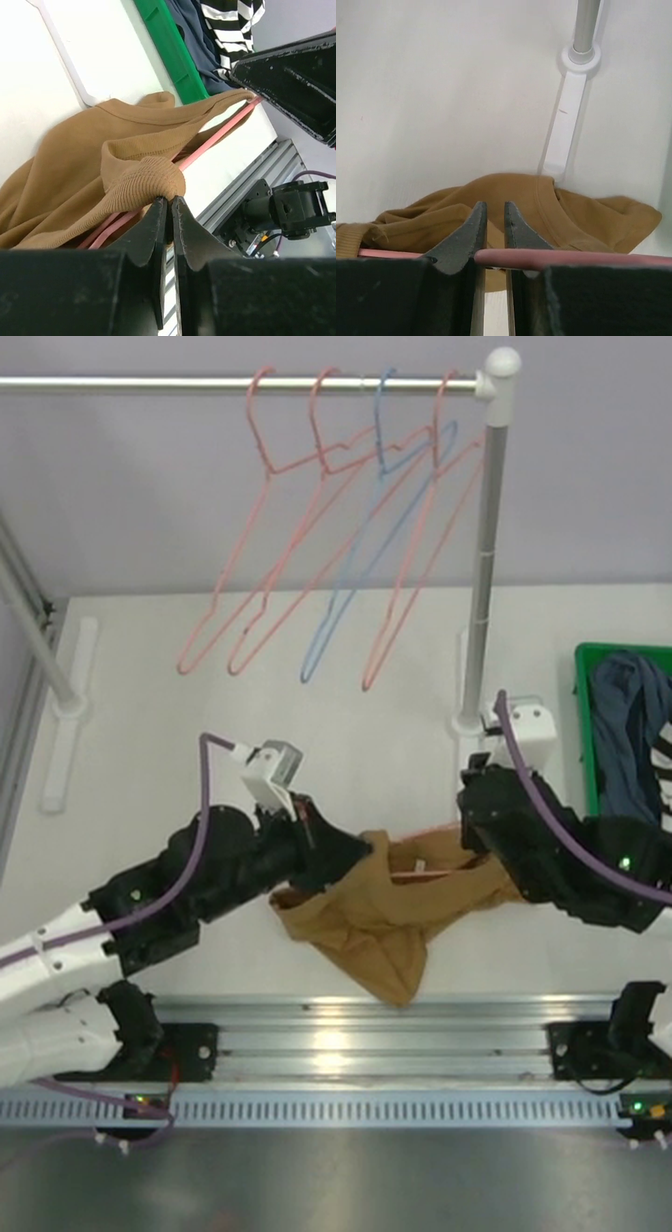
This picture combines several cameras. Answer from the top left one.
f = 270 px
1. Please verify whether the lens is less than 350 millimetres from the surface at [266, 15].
No
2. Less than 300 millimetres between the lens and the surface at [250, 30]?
No
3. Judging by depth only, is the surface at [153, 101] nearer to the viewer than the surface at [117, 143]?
No
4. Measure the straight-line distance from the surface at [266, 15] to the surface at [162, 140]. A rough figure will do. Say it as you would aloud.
Five hundred seventy-one millimetres
